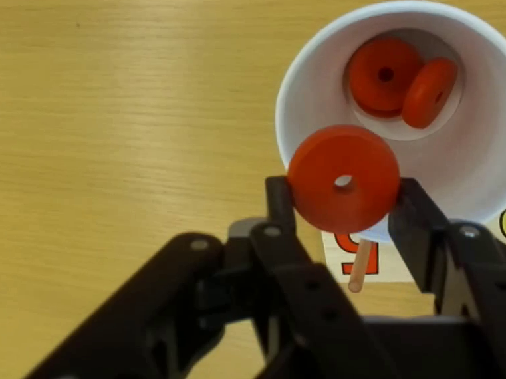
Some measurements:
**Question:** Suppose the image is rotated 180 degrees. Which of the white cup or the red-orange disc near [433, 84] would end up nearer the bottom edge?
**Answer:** the red-orange disc

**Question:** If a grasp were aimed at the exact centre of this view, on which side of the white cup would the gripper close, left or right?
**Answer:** left

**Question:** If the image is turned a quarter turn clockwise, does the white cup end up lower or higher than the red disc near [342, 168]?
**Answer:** lower

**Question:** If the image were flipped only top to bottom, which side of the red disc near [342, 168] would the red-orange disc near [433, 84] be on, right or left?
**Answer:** right

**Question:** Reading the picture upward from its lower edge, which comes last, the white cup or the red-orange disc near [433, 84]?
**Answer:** the red-orange disc

